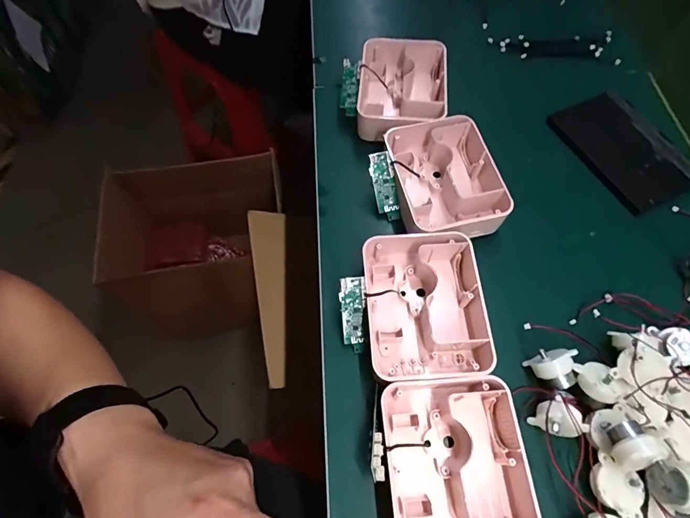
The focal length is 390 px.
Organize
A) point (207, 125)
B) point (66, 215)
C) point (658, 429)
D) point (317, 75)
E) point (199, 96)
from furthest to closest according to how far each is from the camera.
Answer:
point (66, 215) → point (207, 125) → point (199, 96) → point (317, 75) → point (658, 429)

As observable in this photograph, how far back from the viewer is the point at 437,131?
0.406 meters

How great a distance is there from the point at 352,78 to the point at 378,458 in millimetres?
395

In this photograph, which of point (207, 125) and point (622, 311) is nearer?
point (622, 311)

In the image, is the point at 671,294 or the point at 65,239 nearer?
the point at 671,294

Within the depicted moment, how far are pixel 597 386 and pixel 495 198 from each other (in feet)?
0.613

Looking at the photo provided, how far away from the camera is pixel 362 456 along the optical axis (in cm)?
32.3

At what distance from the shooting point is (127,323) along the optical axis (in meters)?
0.825

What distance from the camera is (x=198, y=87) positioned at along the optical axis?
1.109 metres

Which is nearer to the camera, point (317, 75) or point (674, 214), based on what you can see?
point (674, 214)

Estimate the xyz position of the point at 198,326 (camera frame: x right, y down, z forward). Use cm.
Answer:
(-33.7, 15.7, 88.9)

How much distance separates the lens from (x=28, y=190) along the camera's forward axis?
1428 millimetres

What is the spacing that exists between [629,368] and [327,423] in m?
0.246

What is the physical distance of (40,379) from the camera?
279mm

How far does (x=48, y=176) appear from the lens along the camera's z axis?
4.539 feet

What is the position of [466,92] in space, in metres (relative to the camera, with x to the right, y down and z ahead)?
(0.140, -0.193, 0.445)

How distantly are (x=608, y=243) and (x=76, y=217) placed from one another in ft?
5.634

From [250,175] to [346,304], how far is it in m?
0.699

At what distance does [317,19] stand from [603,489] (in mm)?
599

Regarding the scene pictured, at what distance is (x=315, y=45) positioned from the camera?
1.675ft

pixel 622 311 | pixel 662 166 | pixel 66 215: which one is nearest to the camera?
pixel 622 311

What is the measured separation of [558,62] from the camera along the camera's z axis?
0.505 metres

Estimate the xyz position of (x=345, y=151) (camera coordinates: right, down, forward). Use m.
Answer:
(0.001, -0.121, 0.436)
